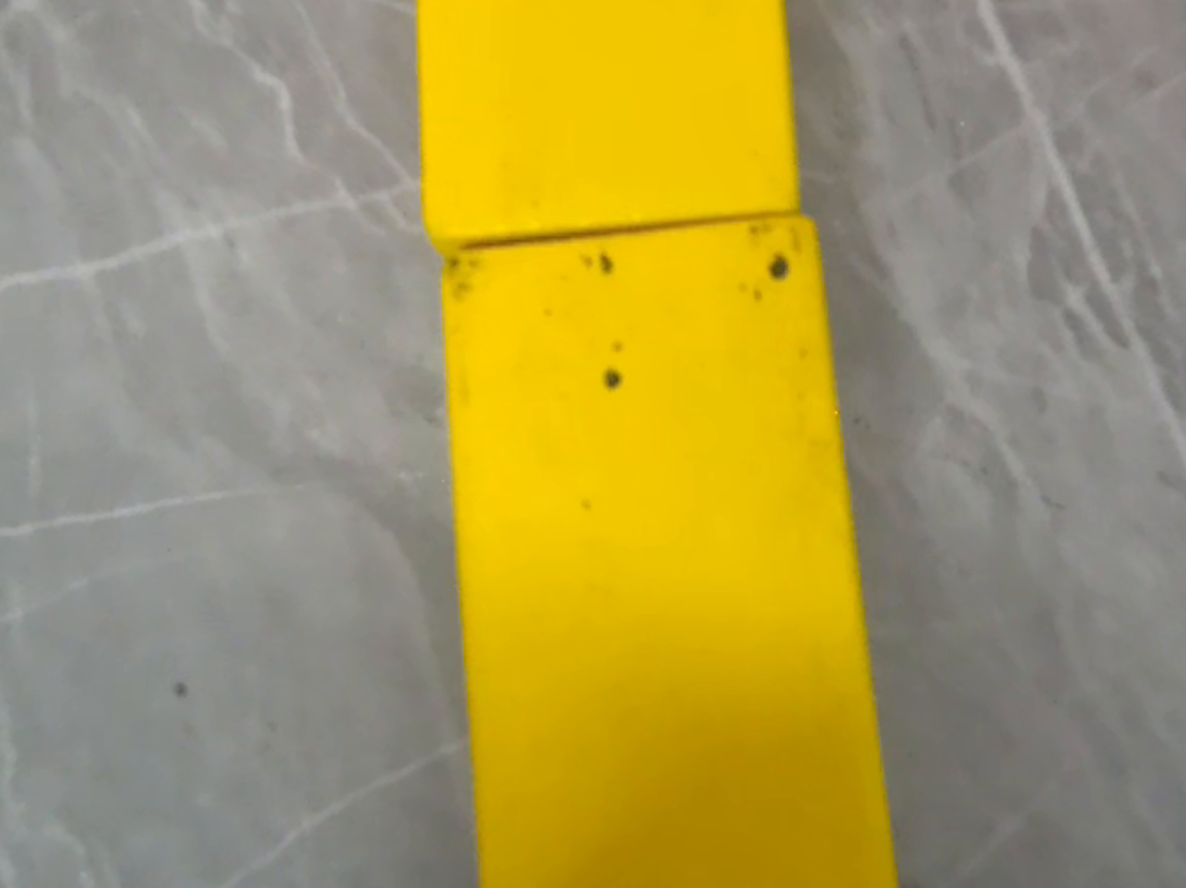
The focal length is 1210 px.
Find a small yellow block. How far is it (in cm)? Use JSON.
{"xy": [681, 801], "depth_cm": 8.9}
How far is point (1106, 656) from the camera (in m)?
0.105
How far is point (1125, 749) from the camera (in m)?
0.103
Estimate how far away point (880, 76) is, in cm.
11.5
